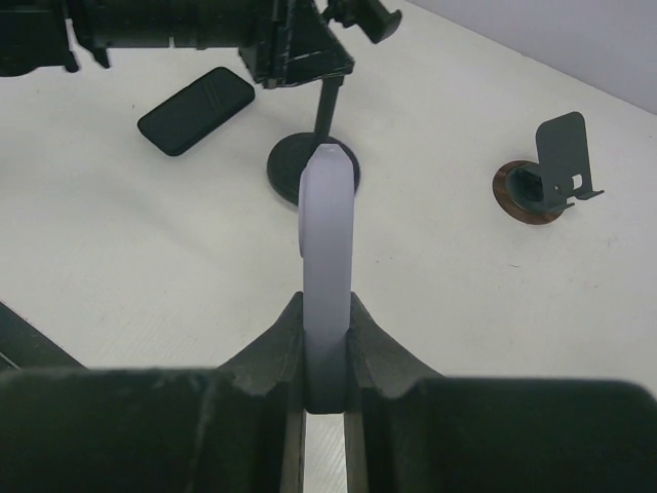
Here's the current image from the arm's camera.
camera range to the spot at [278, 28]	11.3 inches
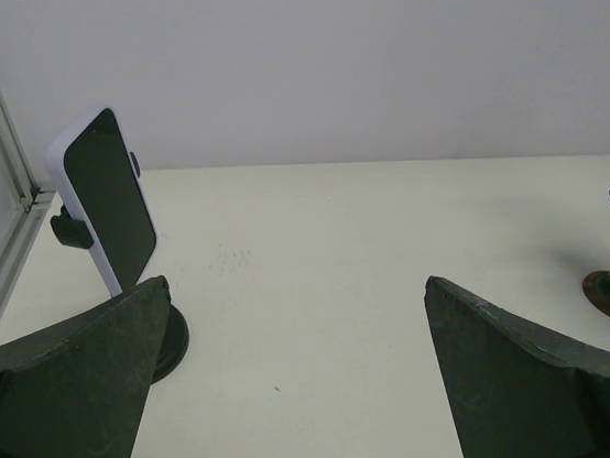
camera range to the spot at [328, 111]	28.5 inches
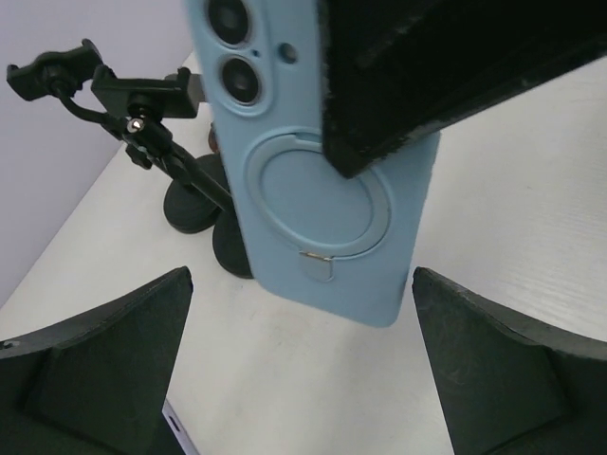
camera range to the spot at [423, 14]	2.9 inches
